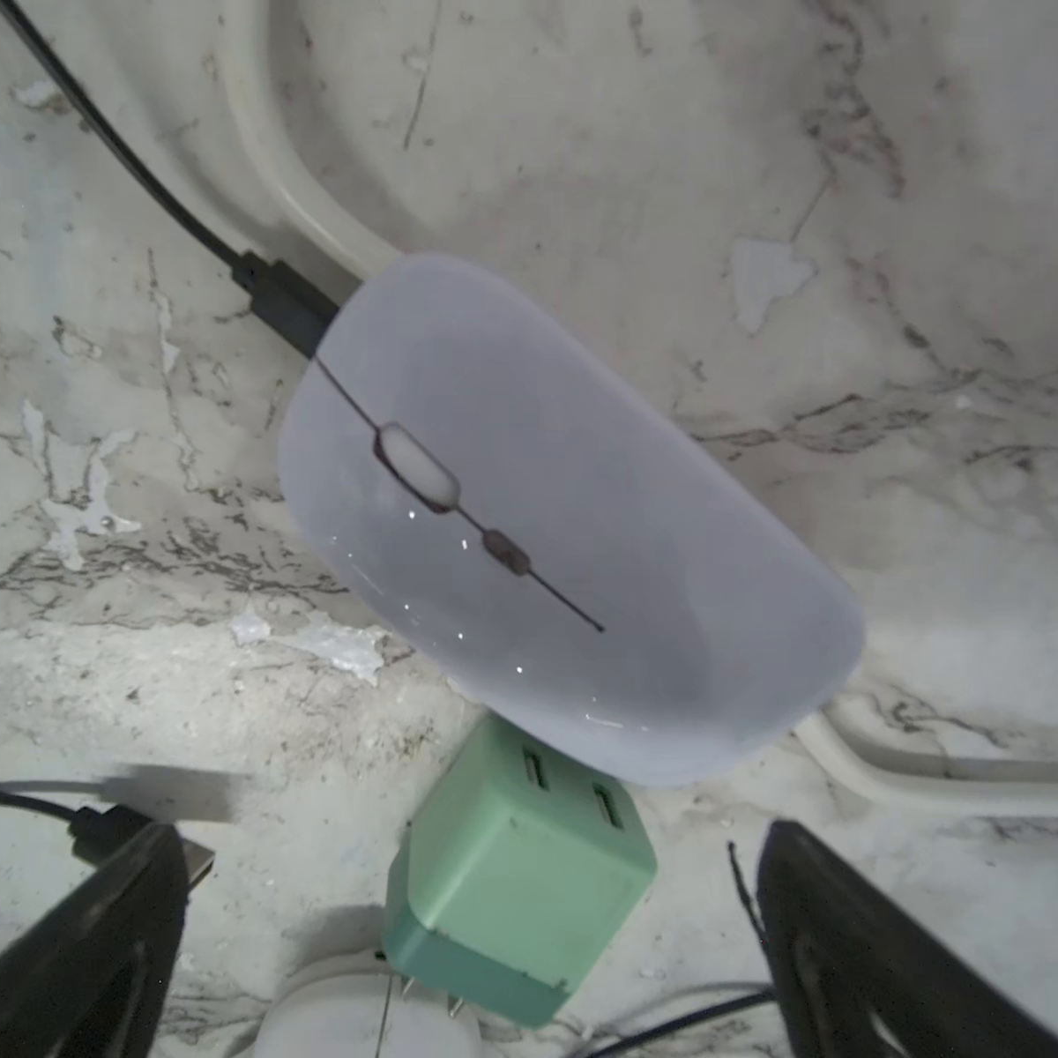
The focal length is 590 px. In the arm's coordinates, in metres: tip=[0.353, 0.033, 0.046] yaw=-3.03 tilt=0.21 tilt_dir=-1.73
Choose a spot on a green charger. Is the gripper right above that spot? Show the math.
Green charger: pixel (515, 905)
Spot straight below the gripper: (455, 797)
Offset right in the image ≈ 0.011 m
Offset up in the image ≈ -0.019 m
Image right, in the arm's axes = (cos(yaw), sin(yaw)) = (cos(-3.03), sin(-3.03)) = (-0.994, -0.111)
Image up, in the arm's axes = (-sin(yaw), cos(yaw)) = (0.111, -0.994)
Move = offset right × image right + offset up × image up = 0.011 × (-0.994, -0.111) + (-0.019) × (0.111, -0.994) = (-0.013, 0.018) m
Target = tip + move = (0.353, 0.033) + (-0.013, 0.018) = (0.340, 0.051) m
Distance to move = √((-0.013)² + 0.018²) = 0.022 m
Lined up (within 0.02 m)? 0.022 ≥ 0.02, so no
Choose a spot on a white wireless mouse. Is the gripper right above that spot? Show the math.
White wireless mouse: pixel (559, 520)
Spot straight below the gripper: (455, 797)
Offset right in the image ≈ 0.016 m
Offset up in the image ≈ 0.051 m
Image right, in the arm's axes = (cos(yaw), sin(yaw)) = (cos(-3.03), sin(-3.03)) = (-0.994, -0.111)
Image up, in the arm's axes = (-sin(yaw), cos(yaw)) = (0.111, -0.994)
Move = offset right × image right + offset up × image up = 0.016 × (-0.994, -0.111) + 0.051 × (0.111, -0.994) = (-0.010, -0.052) m
Target = tip + move = (0.353, 0.033) + (-0.010, -0.052) = (0.343, -0.019) m
Distance to move = √((-0.010)² + (-0.052)²) = 0.053 m
Lined up (within 0.02 m)? 0.053 ≥ 0.02, so no
